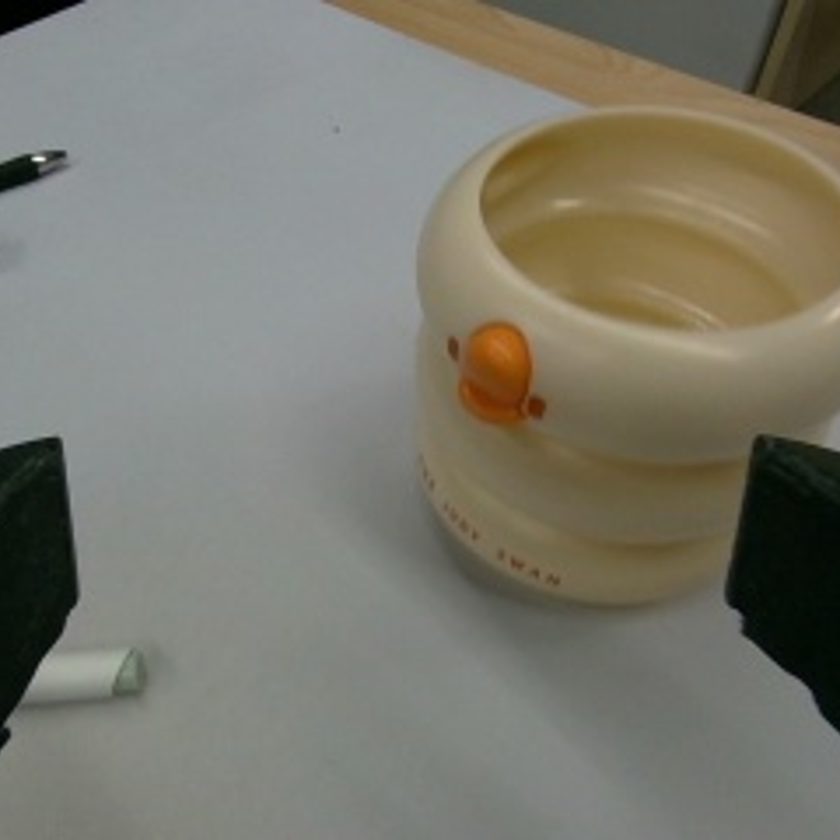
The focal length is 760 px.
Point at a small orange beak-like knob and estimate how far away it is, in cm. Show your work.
Location: (498, 372)
Edges: (485, 327), (506, 423)
Span in pixels = √((506 − 485)² + (423 − 327)²) = 98 px
True span ≈ 2.1 cm
Depth = focal length × true span / span in pixels = 760 × 2.1 / 98 = 16.3 cm
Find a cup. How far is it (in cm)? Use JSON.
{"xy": [645, 351], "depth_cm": 14.2}
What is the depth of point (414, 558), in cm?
22.4
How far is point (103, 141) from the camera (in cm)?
38.8
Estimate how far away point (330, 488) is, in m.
0.243
